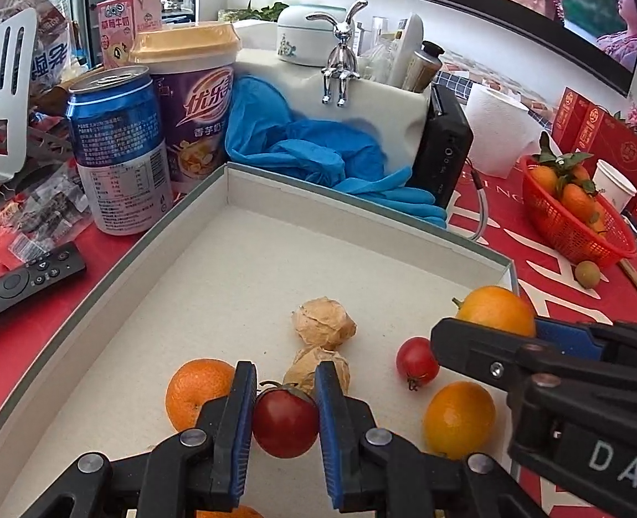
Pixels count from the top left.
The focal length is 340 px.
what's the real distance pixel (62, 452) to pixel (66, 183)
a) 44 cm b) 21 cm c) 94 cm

b

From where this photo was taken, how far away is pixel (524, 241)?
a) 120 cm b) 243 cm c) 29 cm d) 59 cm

c

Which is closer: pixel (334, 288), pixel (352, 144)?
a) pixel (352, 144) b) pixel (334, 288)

b

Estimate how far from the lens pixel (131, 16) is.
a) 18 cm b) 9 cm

a

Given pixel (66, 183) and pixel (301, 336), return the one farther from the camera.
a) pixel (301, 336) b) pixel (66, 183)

b

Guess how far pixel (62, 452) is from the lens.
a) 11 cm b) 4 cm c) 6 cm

a

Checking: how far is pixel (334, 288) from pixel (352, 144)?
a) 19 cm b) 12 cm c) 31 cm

b

